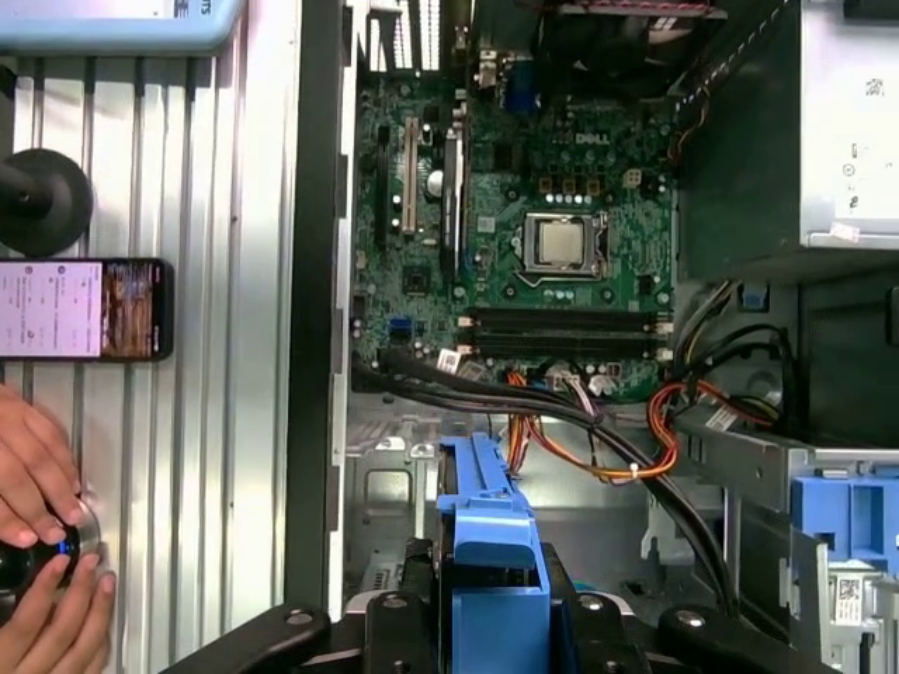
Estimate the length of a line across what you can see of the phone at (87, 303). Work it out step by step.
Physical size ≈ 7.7 cm
Endpoints: (87, 259), (87, 360)
Size in the image = 360 - 259 = 101 px
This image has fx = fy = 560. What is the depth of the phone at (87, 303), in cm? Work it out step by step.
Depth = focal length * physical size / size in the image = 560 * 7.7 / 101 = 42.7 cm
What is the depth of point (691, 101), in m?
0.412
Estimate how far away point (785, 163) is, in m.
0.300
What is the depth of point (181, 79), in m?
0.438
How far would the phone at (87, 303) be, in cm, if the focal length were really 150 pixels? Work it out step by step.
Depth = focal length * physical size / size in the image = 150 * 7.7 / 101 = 11.4 cm
